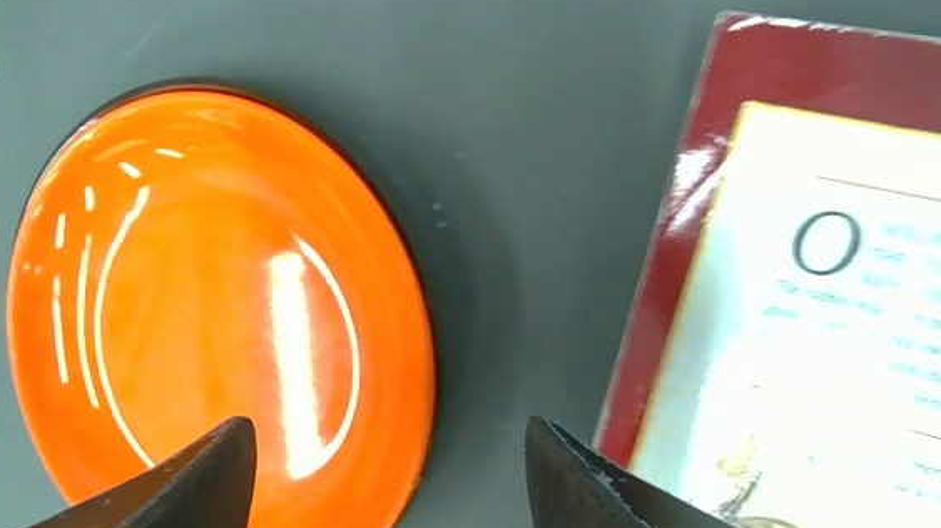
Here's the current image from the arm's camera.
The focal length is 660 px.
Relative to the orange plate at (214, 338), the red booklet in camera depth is closer.
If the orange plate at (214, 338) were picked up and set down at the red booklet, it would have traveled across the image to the right.
